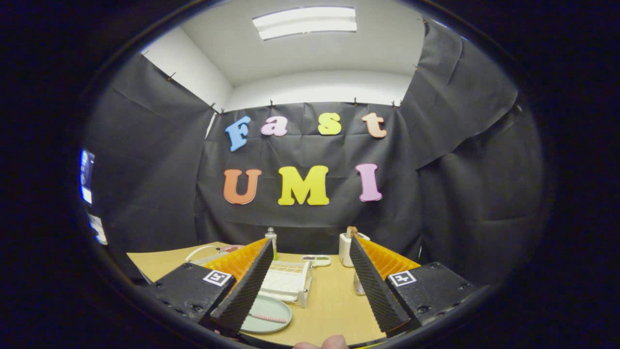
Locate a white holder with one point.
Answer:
(347,248)

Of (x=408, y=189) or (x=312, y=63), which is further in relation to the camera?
(x=312, y=63)

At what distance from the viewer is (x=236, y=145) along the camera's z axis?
3.648ft

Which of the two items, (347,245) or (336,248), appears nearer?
(347,245)

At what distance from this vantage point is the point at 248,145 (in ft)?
3.706

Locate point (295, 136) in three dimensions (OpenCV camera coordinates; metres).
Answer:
(-0.143, -0.368, 1.149)

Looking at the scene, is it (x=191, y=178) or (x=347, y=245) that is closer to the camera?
(x=347, y=245)

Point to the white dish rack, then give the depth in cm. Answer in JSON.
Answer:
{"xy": [289, 282], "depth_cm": 40.6}

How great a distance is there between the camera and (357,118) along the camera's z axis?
121.9 cm

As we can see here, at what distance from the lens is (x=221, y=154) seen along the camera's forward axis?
1086 mm

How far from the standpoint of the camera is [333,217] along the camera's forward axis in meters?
0.970

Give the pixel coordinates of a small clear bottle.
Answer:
(274, 246)

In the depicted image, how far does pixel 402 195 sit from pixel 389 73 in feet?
6.721

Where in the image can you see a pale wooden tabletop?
(334, 310)

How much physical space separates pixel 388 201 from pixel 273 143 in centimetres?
97.3

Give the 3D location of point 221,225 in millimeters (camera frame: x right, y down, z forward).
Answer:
(-684, 396, 947)

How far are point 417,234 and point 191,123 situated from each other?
200.8 centimetres

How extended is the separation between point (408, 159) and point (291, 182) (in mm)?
923

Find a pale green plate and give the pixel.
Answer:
(271, 310)

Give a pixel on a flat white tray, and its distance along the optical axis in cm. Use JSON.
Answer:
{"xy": [317, 260], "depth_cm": 67.4}

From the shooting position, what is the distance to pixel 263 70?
5.152 ft

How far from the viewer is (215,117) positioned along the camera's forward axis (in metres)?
1.150

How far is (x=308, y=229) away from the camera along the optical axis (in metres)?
0.950
